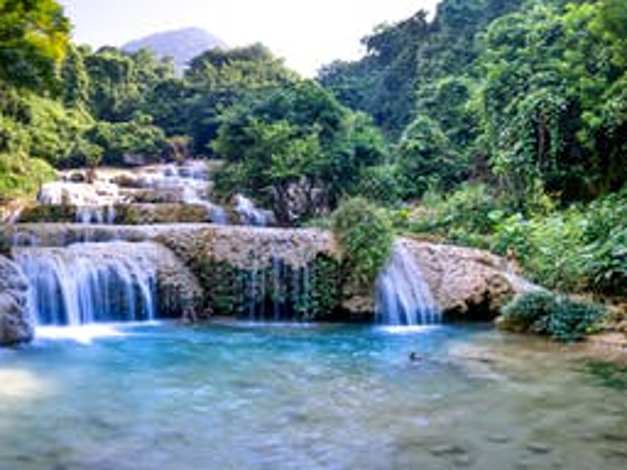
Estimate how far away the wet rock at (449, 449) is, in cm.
548.2
